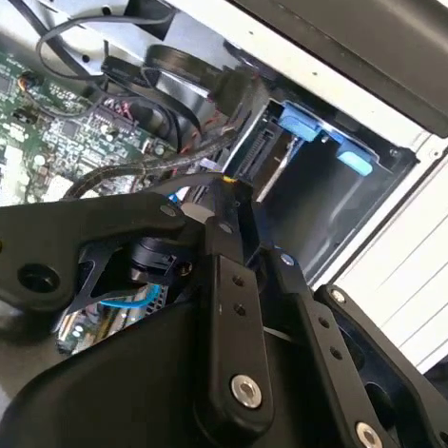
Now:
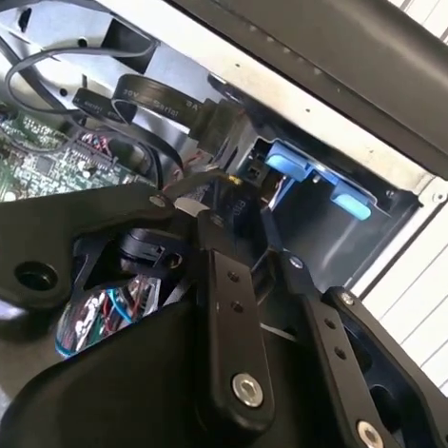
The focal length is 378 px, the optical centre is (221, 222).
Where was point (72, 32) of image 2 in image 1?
[96, 1]
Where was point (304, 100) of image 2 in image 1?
[312, 64]
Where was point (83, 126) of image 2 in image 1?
[105, 92]
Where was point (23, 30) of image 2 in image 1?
[52, 0]
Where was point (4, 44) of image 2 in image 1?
[30, 13]
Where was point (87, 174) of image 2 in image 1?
[109, 137]
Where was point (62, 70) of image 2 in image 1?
[86, 37]
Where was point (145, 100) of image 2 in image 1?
[170, 68]
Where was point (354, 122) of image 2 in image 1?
[357, 84]
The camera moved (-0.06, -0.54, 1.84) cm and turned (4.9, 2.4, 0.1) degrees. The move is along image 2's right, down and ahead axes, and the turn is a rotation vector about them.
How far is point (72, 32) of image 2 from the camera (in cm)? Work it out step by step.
Match in image 1: (96, 1)
Lens distortion: small
Corrected for the turn = (96, 1) rotated by (-4.9, -2.4, -0.1) degrees = (84, 40)
Parallax in x = 84 - 72 = 12 px
Pixels from centre = 84 - 221 = -137 px
Depth = (focal length × move right - pixels from centre × move ahead) / parallax = (378 × (-0.06) - (-137) × 1.84) / 12 = (-22.68 - (-252.08)) / 12 = 229.4 / 12 = 19.1 cm
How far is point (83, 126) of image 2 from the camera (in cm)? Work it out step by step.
Match in image 1: (105, 92)
Lens distortion: small
Corrected for the turn = (105, 92) rotated by (-4.9, -2.4, -0.1) degrees = (90, 126)
Parallax in x = 90 - 83 = 7 px, too small to triangulate
Depth by eye ≈ 27.2 cm
